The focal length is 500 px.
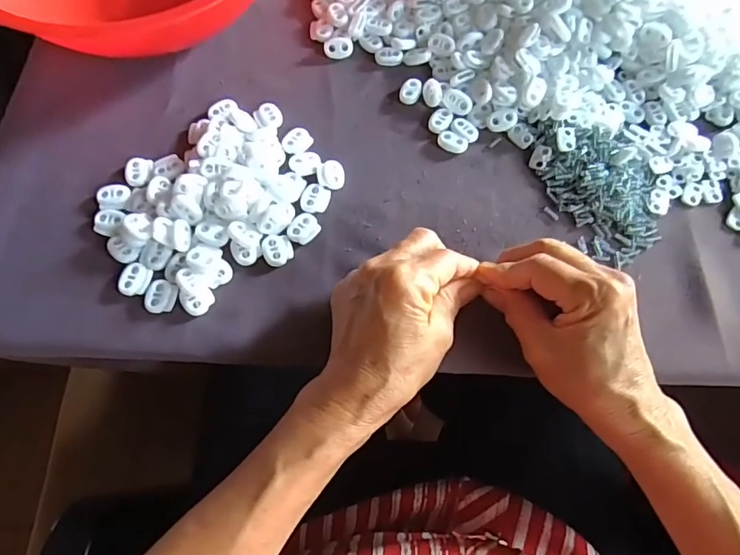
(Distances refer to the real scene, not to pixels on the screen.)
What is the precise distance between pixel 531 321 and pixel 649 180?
0.16m

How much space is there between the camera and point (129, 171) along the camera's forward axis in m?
0.36

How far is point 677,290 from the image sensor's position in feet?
1.06

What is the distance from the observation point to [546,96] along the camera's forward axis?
0.36 meters

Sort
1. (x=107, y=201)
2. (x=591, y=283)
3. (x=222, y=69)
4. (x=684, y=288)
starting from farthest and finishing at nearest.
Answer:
(x=222, y=69)
(x=107, y=201)
(x=684, y=288)
(x=591, y=283)

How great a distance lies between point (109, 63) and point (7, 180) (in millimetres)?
117

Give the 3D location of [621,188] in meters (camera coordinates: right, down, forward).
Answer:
(0.174, -0.061, 0.339)

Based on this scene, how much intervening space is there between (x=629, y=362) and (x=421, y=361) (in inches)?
4.26

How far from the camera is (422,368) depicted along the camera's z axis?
265mm

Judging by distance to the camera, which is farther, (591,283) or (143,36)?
(143,36)

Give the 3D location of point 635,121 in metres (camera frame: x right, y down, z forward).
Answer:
(0.200, -0.117, 0.367)

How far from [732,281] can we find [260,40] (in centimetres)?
39.7

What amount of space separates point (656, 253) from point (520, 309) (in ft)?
0.39

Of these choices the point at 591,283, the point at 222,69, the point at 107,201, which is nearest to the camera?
the point at 591,283

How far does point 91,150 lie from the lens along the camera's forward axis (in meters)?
0.38

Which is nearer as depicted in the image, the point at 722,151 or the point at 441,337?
the point at 441,337

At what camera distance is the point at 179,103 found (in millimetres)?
388

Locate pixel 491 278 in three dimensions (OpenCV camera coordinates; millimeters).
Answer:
(73, 1, 298)

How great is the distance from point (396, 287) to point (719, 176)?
0.27 m

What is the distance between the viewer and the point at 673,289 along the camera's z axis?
0.32 m

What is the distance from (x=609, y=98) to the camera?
371 millimetres

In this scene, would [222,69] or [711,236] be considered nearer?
[711,236]

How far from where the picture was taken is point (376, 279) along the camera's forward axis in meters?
0.27
